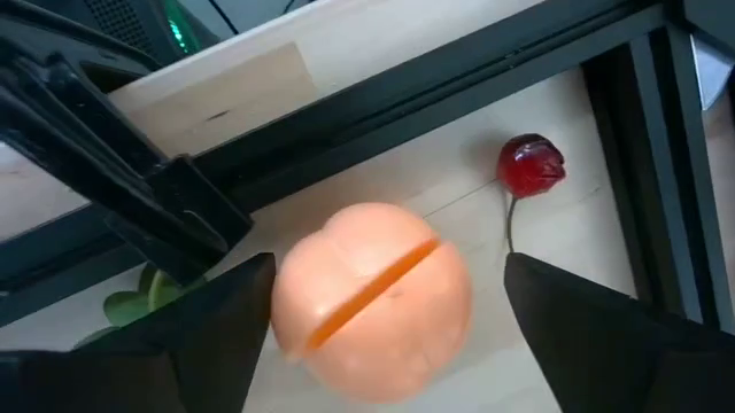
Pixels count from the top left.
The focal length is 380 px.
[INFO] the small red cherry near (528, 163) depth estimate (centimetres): 12
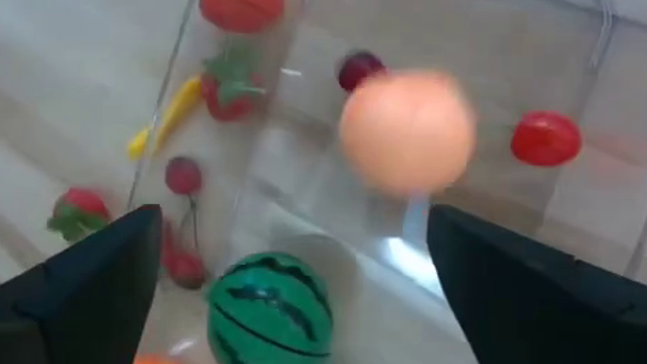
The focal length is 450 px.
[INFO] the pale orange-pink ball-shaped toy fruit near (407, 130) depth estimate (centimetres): 18
